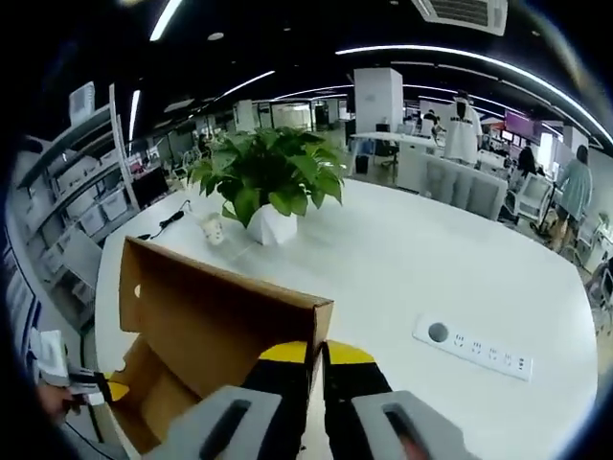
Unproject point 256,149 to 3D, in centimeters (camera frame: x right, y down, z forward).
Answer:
(-12.3, -20.0, 36.5)

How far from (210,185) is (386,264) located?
0.446 m

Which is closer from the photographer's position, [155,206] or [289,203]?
[289,203]

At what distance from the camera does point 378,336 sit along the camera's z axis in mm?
305

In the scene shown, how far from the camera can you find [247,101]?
4.916 m

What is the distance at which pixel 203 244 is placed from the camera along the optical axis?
1.892 feet

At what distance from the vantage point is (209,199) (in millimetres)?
913

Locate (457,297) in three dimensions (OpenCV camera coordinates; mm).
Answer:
(295, 105, 340)

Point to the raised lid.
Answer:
(220, 316)

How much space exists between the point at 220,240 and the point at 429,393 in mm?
637

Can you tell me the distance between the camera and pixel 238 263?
1.610 ft

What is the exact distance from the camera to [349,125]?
4.796 m

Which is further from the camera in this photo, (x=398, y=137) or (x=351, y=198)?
(x=398, y=137)

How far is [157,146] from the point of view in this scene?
403.5cm

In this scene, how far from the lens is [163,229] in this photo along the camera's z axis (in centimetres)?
71.2

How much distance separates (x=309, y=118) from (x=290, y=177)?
647.6 centimetres

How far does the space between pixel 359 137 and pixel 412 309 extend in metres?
3.418

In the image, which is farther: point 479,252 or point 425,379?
point 479,252
